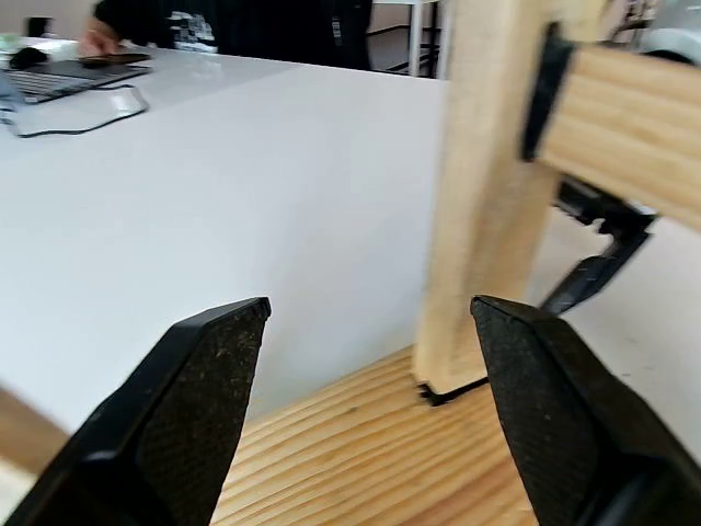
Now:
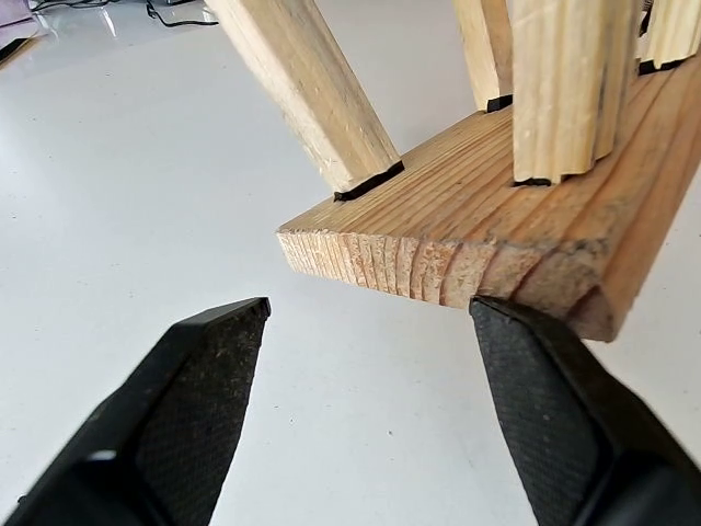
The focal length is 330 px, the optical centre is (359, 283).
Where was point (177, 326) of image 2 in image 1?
on the gripper
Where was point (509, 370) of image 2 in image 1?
on the gripper
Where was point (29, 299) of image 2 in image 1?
out of view
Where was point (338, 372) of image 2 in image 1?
out of view
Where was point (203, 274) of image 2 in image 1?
out of view
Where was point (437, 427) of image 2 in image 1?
out of view
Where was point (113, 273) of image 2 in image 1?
out of view
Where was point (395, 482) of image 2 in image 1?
out of view
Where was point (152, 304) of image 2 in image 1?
out of view
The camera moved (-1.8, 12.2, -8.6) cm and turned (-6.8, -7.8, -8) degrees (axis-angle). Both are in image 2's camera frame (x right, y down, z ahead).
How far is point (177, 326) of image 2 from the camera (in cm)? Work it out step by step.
Same point in image 1: it moves with the camera, so can't triangulate
Depth by eye ≈ 7.3 cm
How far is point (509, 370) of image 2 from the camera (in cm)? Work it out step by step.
Same point in image 1: it moves with the camera, so can't triangulate
Depth by eye ≈ 7.5 cm
